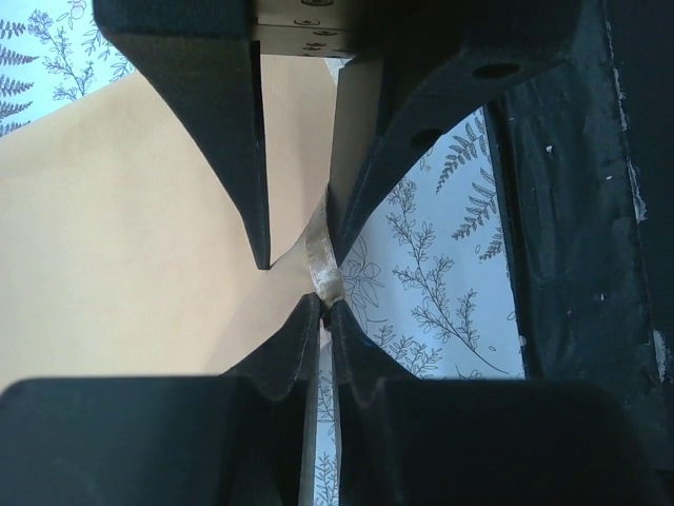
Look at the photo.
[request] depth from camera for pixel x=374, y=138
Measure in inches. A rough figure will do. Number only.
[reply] 4
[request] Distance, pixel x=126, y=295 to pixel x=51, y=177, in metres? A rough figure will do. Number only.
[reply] 0.09
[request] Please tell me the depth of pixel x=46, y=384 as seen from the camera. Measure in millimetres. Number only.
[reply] 34
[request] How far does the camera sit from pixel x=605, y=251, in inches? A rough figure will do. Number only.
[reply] 9
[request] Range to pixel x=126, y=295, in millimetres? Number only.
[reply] 261
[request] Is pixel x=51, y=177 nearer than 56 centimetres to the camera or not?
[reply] yes
